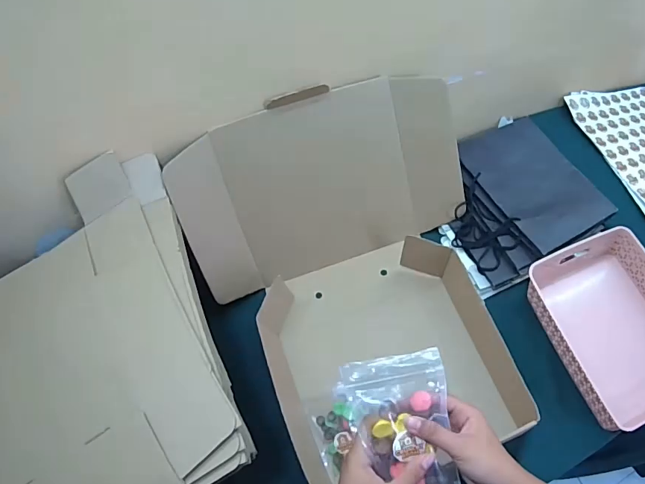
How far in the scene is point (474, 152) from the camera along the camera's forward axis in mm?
866

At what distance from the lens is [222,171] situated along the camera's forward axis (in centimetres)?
71.3

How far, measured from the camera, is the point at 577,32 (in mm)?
828

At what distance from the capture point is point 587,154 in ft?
2.777

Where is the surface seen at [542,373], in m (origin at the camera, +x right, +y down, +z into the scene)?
(0.350, 0.221, 0.663)

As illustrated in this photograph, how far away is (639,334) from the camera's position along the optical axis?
66.2cm

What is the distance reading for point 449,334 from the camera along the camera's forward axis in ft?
2.412

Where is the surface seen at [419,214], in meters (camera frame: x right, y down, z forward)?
(0.176, -0.050, 0.823)

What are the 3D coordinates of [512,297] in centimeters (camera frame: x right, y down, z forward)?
(32.2, 9.7, 73.2)

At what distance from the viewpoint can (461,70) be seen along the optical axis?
2.601ft

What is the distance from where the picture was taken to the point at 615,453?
1.975 feet

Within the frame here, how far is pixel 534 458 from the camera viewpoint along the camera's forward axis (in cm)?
58.4
